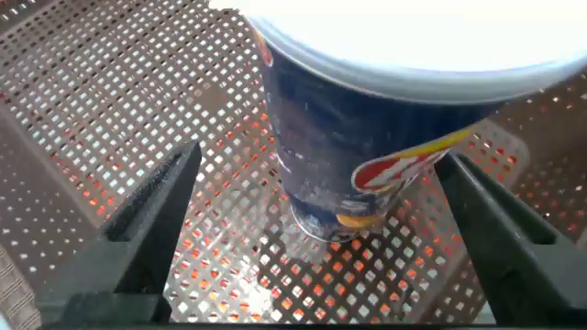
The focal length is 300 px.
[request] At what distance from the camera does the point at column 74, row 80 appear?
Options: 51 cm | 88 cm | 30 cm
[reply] 30 cm
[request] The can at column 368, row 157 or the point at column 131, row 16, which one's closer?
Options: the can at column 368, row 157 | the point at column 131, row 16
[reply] the can at column 368, row 157
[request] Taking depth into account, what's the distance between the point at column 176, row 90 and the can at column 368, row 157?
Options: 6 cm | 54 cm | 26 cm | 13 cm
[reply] 26 cm
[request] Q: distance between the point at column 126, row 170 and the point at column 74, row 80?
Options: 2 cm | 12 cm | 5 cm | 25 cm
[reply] 12 cm
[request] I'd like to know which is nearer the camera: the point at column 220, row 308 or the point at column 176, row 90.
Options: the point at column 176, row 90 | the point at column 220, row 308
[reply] the point at column 220, row 308
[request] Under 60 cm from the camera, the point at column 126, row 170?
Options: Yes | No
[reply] Yes
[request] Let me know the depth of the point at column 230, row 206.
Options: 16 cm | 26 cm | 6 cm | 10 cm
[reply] 26 cm
